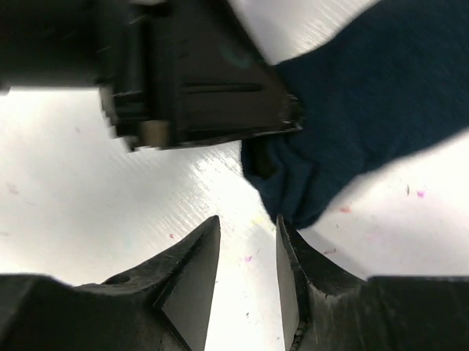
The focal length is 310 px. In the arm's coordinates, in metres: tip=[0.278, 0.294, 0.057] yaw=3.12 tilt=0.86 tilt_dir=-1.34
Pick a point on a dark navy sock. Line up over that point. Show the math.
Dark navy sock: pixel (409, 74)
Where the gripper would land: (268, 213)
Offset right in the image ≈ 0.076 m
Offset up in the image ≈ 0.075 m
Image right, in the arm's axes = (cos(yaw), sin(yaw)) = (cos(3.12), sin(3.12)) = (-1.000, 0.022)
Image up, in the arm's axes = (-sin(yaw), cos(yaw)) = (-0.022, -1.000)
Move = offset right × image right + offset up × image up = 0.076 × (-1.000, 0.022) + 0.075 × (-0.022, -1.000) = (-0.078, -0.073) m
Target = tip + move = (0.278, 0.294) + (-0.078, -0.073) = (0.200, 0.221) m
Distance to move = √((-0.078)² + (-0.073)²) = 0.107 m
Lined up before the move (within 0.02 m)? 0.107 ≥ 0.02, so no
